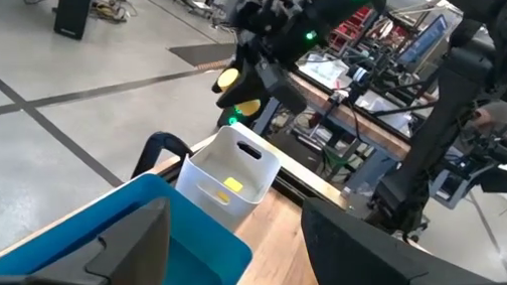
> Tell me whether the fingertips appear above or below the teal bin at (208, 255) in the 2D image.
The fingertips appear above the teal bin at (208, 255) in the 2D image.
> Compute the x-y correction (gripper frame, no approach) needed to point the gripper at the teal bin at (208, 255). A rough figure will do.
Go 2cm left and 23cm down.
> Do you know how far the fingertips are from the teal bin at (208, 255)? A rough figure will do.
Distance is 37cm.
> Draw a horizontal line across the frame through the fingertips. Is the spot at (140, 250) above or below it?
The spot at (140, 250) appears below the fingertips in the frame.
